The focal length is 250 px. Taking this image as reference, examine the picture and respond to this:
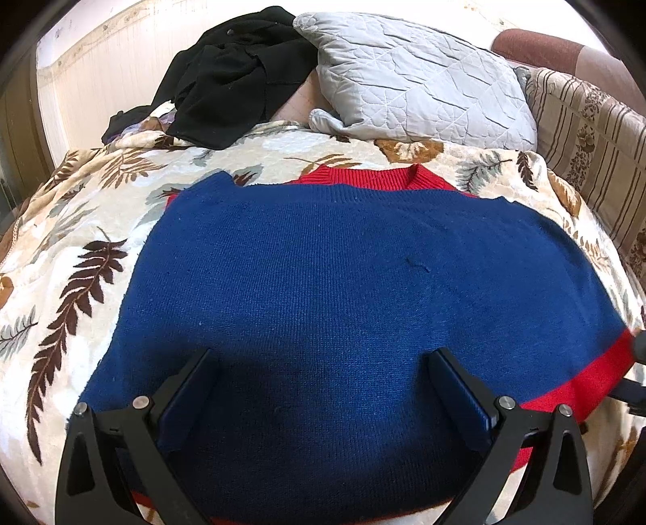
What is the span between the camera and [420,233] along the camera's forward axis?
154 millimetres

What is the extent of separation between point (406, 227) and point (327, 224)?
53 mm

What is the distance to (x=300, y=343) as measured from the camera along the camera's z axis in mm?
106

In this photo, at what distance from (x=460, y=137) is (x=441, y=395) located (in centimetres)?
45.2

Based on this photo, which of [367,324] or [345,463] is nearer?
[345,463]

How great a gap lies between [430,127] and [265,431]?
17.70 inches

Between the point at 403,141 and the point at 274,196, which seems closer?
the point at 274,196

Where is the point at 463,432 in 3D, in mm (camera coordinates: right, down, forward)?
(53, 58, 68)

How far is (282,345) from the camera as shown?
0.344 ft

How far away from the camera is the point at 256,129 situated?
0.388 meters

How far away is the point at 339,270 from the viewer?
0.426 feet

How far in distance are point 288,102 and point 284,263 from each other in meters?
0.460

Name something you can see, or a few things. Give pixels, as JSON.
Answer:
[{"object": "cream leaf-print bed blanket", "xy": [72, 250]}]

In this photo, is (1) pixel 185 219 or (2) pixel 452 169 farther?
(2) pixel 452 169

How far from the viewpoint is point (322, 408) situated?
0.090 m

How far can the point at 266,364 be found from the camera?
0.100m

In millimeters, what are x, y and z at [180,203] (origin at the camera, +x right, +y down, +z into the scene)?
(-110, -58, 164)

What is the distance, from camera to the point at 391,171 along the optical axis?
0.250 m
